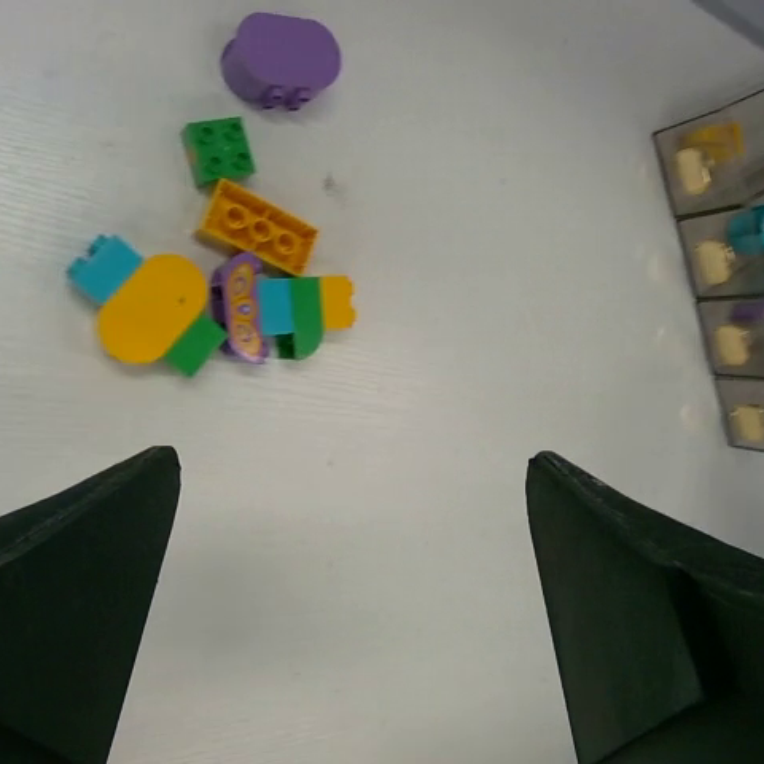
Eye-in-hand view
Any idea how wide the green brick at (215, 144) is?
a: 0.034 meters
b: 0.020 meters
a
